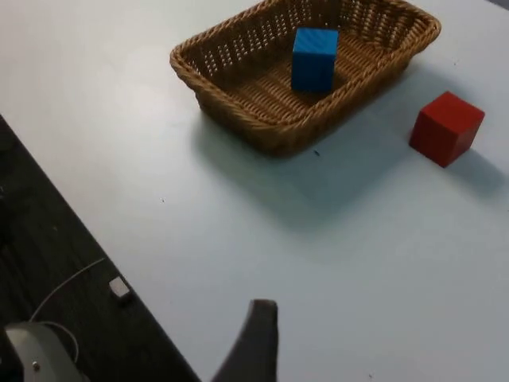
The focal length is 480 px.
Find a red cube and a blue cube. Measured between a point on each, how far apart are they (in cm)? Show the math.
Red cube: pixel (445, 128), depth ~ 50.4 cm
Blue cube: pixel (314, 58), depth ~ 56.4 cm
Offset across the image ~ 15.7 cm
Depth offset = 56.4 - 50.4 = 6.0 cm
Straight-line distance = sqrt(offset across the image**2 + depth offset**2) = sqrt(15.7**2 + 6.0**2) = 16.8 cm
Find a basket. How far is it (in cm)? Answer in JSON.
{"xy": [231, 115], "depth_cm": 50.2}
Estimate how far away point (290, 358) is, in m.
0.40
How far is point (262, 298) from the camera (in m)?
0.44
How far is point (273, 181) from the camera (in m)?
0.53
